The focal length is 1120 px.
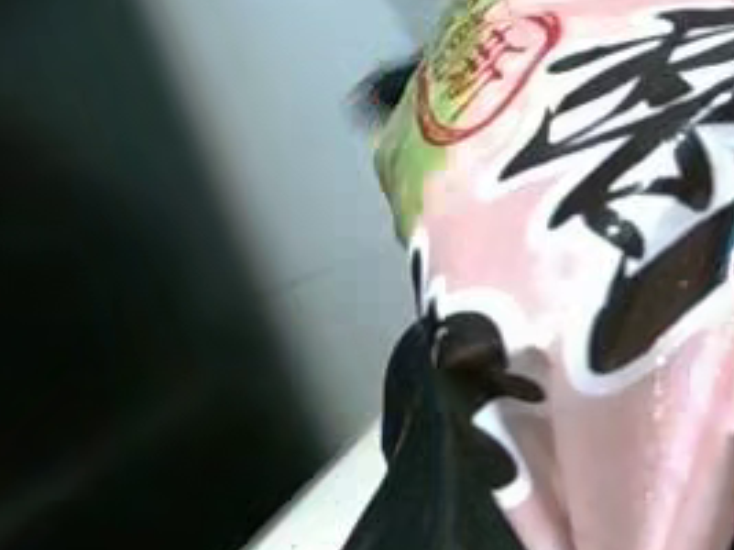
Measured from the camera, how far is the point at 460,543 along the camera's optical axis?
2.47 inches

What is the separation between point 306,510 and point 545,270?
0.42m

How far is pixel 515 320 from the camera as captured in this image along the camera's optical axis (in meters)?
0.07

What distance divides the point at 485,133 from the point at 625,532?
48 mm

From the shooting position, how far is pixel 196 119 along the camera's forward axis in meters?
0.82

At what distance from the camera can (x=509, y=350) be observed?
71 mm

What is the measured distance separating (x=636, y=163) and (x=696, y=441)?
0.02 m

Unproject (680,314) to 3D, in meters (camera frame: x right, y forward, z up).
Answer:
(0.018, 0.063, -0.002)

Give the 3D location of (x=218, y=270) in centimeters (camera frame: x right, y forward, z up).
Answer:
(-10.5, 80.5, 0.3)

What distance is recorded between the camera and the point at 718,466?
6.0 cm

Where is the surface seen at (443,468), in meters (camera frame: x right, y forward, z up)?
(0.005, 0.067, -0.012)

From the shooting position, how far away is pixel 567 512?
6.4 cm

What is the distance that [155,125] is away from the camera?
2.654 ft

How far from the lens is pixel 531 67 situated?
0.11 metres

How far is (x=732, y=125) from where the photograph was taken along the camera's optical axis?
2.83 inches
